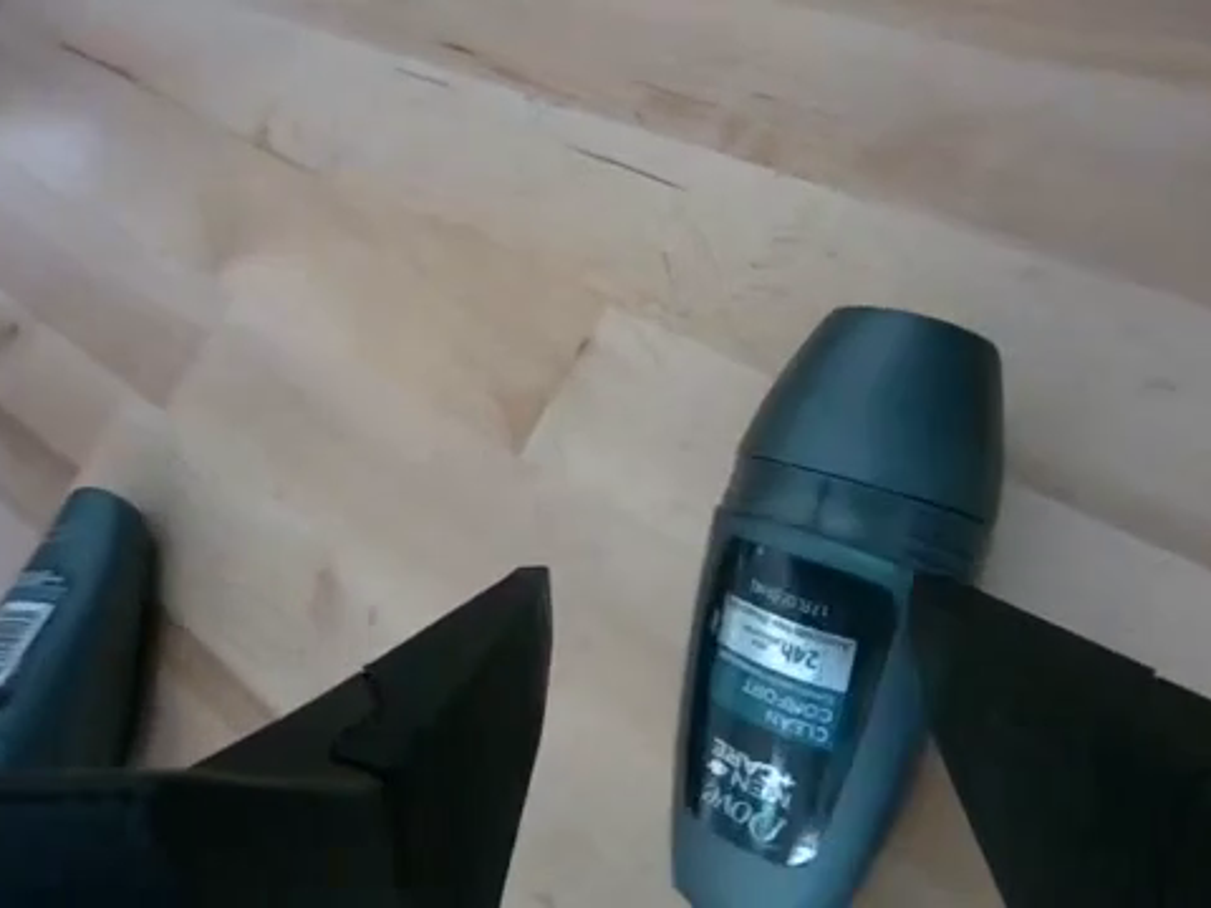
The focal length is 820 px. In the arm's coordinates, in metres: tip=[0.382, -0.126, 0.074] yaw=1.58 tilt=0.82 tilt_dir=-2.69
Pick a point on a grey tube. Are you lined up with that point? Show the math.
Grey tube: pixel (833, 606)
Going straight down, the gripper lands at: (777, 628)
Offset right in the image ≈ 0.009 m
Offset up in the image ≈ 0.002 m
Image right, in the arm's axes = (cos(yaw), sin(yaw)) = (cos(1.58), sin(1.58)) = (-0.009, 1.000)
Image up, in the arm's axes = (-sin(yaw), cos(yaw)) = (-1.000, -0.009)
Move = offset right * image right + offset up * image up = 0.009 * (-0.009, 1.000) + 0.002 * (-1.000, -0.009) = (-0.002, 0.009) m
Target = tip + move = (0.382, -0.126) + (-0.002, 0.009) = (0.380, -0.117) m
Distance to move = sqrt((-0.002)^2 + 0.009^2) = 0.009 m
Lined up (within 0.02 m)? 0.009 < 0.02, so yes
